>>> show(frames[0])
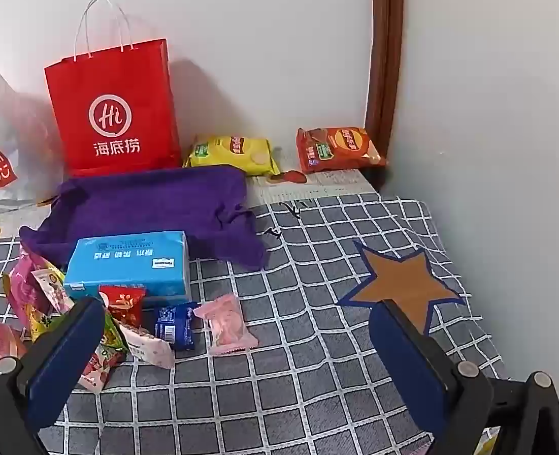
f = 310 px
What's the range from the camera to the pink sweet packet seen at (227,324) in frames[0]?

13.4 in.

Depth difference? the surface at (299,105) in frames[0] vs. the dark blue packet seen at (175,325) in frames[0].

Estimated 13.9 in.

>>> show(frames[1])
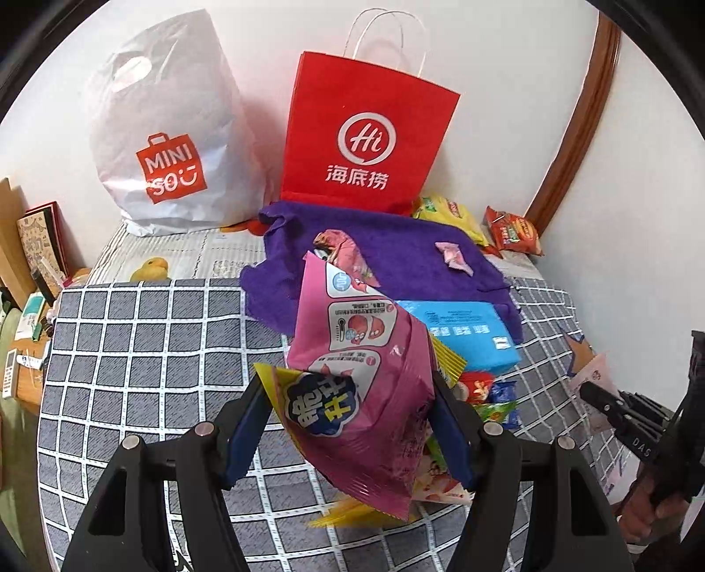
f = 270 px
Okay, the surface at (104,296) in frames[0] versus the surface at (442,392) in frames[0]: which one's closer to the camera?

It looks like the surface at (442,392) in frames[0] is nearer.

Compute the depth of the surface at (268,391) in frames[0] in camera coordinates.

Roughly 11.4 in.

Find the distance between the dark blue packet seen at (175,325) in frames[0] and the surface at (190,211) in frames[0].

Just about 9.1 in.

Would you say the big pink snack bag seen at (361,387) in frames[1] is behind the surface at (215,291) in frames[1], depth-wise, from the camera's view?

Nope

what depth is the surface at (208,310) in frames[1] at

I'd estimate 10.4 in.

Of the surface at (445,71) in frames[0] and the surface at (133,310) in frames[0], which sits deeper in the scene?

The surface at (445,71) in frames[0], it's more distant.

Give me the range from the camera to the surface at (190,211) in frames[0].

Approximately 20.2 in.

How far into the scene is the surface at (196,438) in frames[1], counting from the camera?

Estimated at 2.6 in.

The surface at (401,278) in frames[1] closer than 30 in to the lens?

Yep

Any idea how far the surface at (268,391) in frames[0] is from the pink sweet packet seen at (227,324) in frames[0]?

The distance is about 3.6 in.

